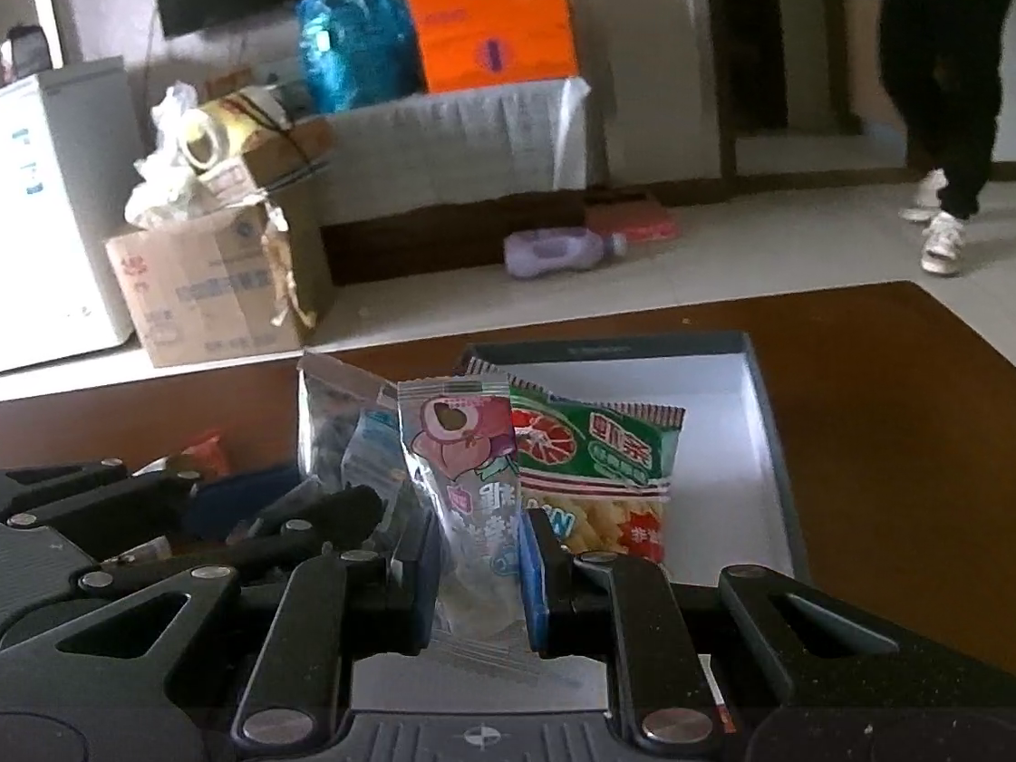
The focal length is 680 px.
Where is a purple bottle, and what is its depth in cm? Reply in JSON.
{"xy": [535, 252], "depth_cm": 184.1}
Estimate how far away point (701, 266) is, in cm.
179.4
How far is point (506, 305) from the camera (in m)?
1.74
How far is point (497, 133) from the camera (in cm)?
182.1
